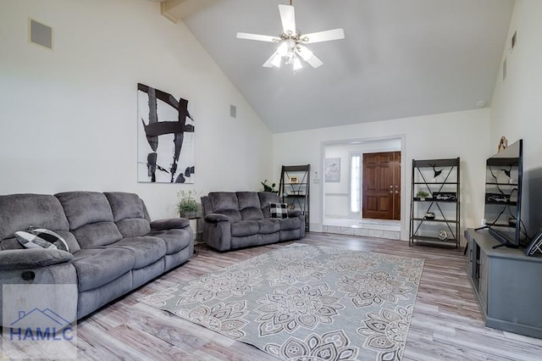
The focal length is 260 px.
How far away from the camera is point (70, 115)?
3205mm

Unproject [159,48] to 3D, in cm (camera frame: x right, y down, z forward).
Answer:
(-184, -217, 432)

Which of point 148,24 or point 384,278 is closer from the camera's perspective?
point 384,278

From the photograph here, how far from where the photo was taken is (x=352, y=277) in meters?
3.18

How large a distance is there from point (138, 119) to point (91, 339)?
3031mm

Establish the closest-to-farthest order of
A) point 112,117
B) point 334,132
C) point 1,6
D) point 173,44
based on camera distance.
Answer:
1. point 1,6
2. point 112,117
3. point 173,44
4. point 334,132

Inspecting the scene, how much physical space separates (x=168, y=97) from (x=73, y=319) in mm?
3462

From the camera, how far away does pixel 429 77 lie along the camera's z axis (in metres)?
4.53

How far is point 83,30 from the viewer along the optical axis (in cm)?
334

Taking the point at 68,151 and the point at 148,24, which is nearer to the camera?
the point at 68,151

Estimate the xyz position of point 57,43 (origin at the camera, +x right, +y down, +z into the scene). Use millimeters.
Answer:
(-2528, -1617, 3090)

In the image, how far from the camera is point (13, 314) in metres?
1.94

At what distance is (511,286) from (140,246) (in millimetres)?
3399

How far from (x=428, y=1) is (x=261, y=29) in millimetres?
2472

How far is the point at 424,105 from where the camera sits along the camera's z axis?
509 cm

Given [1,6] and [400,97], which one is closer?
[1,6]

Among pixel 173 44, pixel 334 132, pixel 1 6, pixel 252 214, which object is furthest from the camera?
pixel 334 132

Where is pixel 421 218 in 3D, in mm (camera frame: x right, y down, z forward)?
(3044, 763, 5293)

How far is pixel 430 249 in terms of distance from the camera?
15.5 feet

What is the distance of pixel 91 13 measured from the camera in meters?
3.43

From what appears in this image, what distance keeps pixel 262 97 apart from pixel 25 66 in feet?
13.5

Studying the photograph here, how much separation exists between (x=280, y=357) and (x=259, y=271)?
1.68 m

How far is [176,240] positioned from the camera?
3.36 meters
